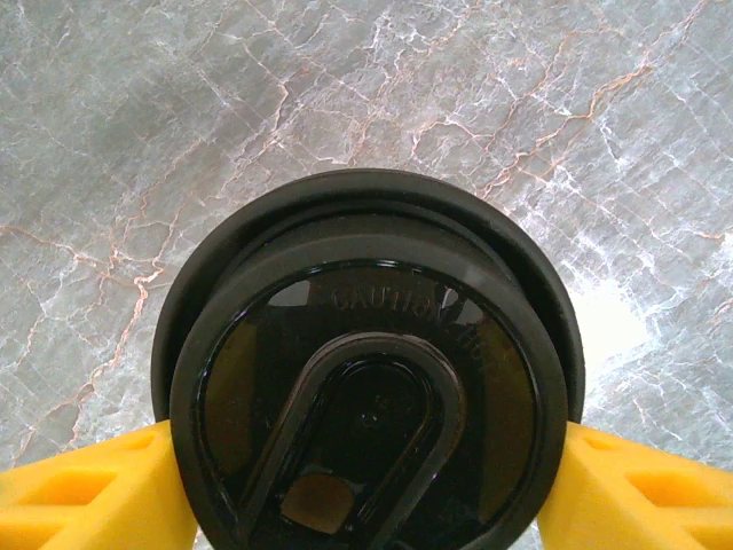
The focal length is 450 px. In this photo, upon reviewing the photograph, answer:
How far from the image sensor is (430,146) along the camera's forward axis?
189mm

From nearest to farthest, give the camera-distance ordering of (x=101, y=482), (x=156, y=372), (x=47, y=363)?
(x=101, y=482), (x=156, y=372), (x=47, y=363)

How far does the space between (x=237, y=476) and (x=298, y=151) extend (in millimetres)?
140

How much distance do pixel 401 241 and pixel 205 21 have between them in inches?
6.39

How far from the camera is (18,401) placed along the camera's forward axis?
0.682ft

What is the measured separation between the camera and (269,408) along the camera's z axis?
0.081 meters

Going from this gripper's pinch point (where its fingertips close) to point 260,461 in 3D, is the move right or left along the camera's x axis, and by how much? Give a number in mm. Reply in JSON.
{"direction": "left", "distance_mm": 19}

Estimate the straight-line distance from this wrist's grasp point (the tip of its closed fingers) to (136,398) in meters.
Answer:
0.156

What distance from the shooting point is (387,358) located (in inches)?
3.08

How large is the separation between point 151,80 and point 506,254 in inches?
6.66

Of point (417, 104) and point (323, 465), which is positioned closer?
point (323, 465)

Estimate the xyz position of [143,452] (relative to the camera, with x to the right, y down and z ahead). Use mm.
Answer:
(-37, 30, 75)

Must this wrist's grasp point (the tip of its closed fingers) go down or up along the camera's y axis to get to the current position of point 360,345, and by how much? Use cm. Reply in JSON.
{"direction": "up", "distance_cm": 2.3}

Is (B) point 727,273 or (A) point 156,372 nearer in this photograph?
(A) point 156,372

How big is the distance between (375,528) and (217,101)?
17.1 centimetres

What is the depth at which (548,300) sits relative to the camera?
0.091m

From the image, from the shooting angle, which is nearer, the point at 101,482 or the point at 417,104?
the point at 101,482

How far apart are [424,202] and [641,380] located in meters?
0.176

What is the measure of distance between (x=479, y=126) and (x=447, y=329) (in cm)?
13.7

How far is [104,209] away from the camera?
19.4 cm

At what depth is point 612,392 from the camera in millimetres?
205

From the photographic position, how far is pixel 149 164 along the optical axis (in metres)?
0.191

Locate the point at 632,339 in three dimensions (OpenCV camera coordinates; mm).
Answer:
(122, 29, 201)

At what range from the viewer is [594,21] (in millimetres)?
182

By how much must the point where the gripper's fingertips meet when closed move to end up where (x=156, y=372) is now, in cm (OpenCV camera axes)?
(-4.4, -1.4, 0.0)

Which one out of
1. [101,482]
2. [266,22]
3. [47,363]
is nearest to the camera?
[101,482]

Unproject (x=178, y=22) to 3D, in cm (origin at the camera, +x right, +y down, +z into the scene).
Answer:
(-7.5, -10.4, 18.3)
